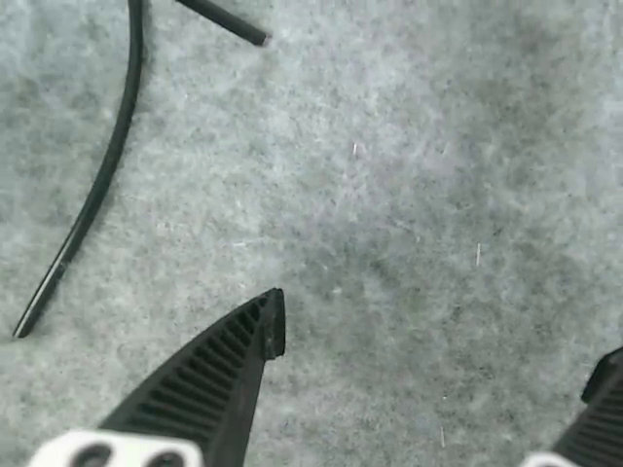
Comparing the surface at <540, 387> with the surface at <183, 377>, the object at greater depth is the surface at <540, 387>.
The camera sees the surface at <90, 139> at a depth of 13.1 centimetres.
Along the camera's viewing axis, the surface at <461, 302> is 14.2 centimetres out.
The direct distance between the surface at <90, 139> and the surface at <540, 387> works out to 16.2 centimetres.
